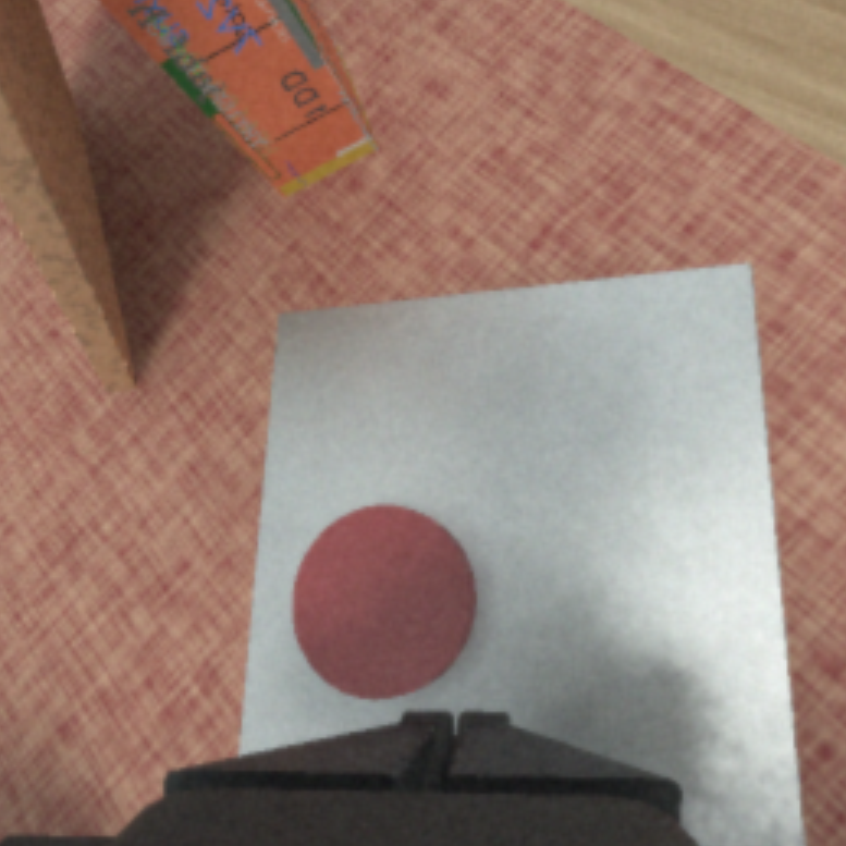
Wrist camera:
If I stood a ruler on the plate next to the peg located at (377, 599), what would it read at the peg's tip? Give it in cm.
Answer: approximately 0.7 cm
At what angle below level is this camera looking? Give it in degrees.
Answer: approximately 65°
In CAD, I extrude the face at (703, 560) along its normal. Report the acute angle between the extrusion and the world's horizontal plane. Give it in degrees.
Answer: approximately 90°
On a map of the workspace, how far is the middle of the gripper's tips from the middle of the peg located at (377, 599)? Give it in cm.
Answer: approximately 3.7 cm
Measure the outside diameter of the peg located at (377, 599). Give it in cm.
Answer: approximately 4.5 cm
